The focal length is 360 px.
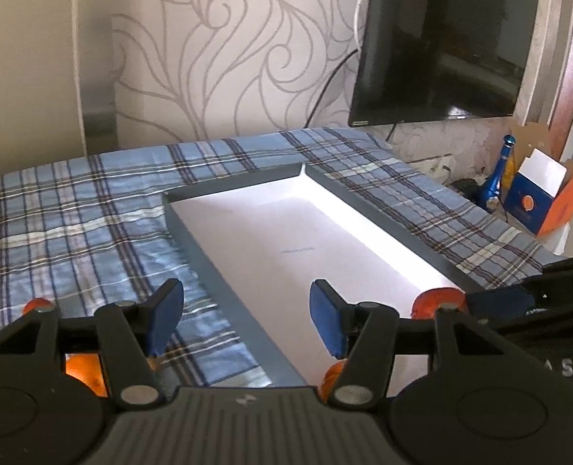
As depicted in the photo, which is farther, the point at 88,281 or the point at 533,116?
the point at 533,116

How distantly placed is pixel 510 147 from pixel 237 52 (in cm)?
103.9

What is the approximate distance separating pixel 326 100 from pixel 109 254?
59.0 centimetres

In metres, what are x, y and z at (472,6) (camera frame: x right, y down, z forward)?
(0.505, -0.564, 0.712)

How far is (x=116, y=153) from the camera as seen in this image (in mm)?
410

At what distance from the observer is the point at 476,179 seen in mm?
1332

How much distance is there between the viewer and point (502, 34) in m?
0.86

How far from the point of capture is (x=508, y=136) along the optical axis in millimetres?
1094

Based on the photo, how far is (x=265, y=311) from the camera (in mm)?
280

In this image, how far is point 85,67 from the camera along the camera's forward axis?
40.3cm

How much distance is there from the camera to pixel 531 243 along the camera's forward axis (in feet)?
1.33

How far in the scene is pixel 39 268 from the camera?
273 mm

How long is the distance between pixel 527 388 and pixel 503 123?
1638mm

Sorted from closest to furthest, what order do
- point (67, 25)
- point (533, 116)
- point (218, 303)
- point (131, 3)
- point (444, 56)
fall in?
1. point (218, 303)
2. point (67, 25)
3. point (131, 3)
4. point (444, 56)
5. point (533, 116)

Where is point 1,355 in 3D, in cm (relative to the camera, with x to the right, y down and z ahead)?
(-6.3, 3.0, 6.0)

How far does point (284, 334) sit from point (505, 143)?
121.3cm

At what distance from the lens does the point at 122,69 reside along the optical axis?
0.48m

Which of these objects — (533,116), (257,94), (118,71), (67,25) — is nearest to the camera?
(67,25)

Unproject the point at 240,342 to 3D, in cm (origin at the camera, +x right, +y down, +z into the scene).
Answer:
(-3.2, 8.1, 25.6)

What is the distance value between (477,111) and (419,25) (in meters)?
0.48

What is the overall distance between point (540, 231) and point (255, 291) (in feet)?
4.47

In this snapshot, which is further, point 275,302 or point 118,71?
point 118,71

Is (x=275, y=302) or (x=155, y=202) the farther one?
(x=155, y=202)
